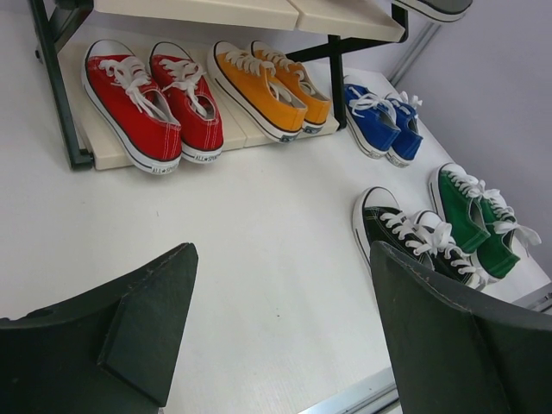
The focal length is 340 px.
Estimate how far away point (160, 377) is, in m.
0.11
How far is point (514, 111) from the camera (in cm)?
77.5
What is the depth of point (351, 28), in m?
0.47
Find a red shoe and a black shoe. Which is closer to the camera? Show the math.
Red shoe: pixel (117, 84), depth ≈ 44.9 cm
Black shoe: pixel (380, 220), depth ≈ 53.2 cm
Compare the depths: 44.9 < 53.2
Closer to the camera: red shoe
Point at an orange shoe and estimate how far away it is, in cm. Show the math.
Pixel: (244, 77)
Edges: (240, 105), (275, 71)
Apparent size = √((275 - 240)² + (105 - 71)²) = 49 px
True size ≈ 8.3 cm
Depth = focal length · true size / apparent size = 340 · 8.3 / 49 = 57.6 cm
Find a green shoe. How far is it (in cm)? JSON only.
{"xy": [454, 193], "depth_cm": 66.3}
